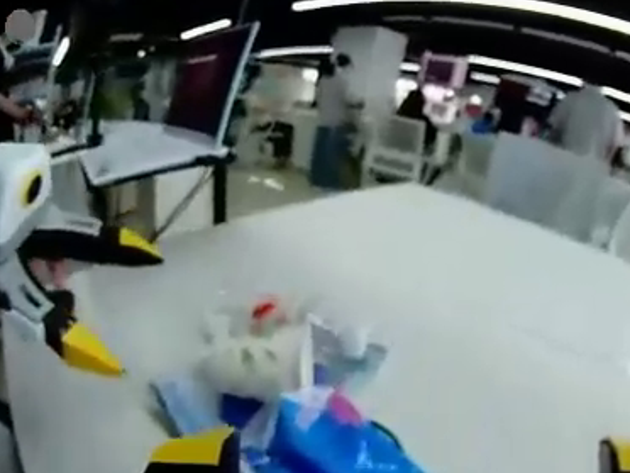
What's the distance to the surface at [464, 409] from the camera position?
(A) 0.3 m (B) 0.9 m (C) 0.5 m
A
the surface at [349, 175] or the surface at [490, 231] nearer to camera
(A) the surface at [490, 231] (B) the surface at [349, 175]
A
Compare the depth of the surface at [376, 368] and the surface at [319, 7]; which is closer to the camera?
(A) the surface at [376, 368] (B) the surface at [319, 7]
A
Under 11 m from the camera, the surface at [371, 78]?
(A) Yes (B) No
A
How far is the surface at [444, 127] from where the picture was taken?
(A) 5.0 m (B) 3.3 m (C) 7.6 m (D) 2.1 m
B
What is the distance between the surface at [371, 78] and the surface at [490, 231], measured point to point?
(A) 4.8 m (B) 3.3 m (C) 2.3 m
A
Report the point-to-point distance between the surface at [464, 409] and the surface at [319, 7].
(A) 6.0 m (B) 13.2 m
A
